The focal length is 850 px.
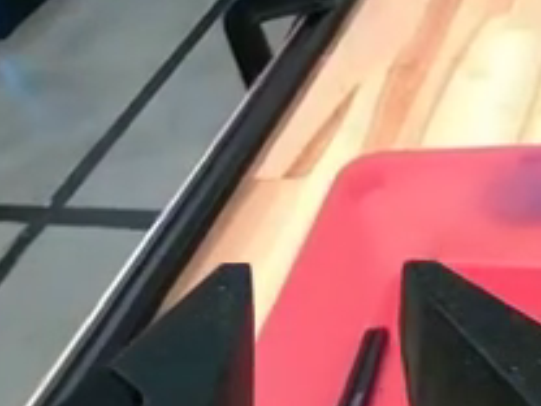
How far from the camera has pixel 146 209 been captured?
220.9 cm

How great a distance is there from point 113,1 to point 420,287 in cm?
360.3

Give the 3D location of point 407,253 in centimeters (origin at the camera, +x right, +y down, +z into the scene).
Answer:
(6.9, 2.5, 43.0)

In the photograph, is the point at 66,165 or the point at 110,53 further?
the point at 110,53

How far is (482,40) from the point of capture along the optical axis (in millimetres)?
589

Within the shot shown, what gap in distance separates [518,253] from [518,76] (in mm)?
171

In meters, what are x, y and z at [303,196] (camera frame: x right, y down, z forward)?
(0.020, -0.005, 0.520)

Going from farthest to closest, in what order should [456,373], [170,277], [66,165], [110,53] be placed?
[110,53] → [66,165] → [170,277] → [456,373]

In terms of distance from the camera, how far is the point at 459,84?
556mm

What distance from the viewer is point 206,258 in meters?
0.508

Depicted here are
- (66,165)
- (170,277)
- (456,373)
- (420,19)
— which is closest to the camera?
(456,373)

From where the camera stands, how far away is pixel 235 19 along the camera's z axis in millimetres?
695

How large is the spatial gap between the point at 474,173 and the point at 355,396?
116 mm

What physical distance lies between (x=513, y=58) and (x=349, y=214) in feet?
0.718

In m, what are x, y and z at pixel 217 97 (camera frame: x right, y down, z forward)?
(-0.162, -0.320, 2.535)

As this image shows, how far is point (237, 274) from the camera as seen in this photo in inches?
4.02

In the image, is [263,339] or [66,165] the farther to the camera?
[66,165]

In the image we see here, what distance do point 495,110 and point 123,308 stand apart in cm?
25.4

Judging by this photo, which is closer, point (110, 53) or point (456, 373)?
point (456, 373)

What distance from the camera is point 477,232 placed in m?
0.413

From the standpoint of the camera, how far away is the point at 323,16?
669mm

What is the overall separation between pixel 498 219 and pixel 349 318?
8.5 centimetres

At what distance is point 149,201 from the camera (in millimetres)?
2238
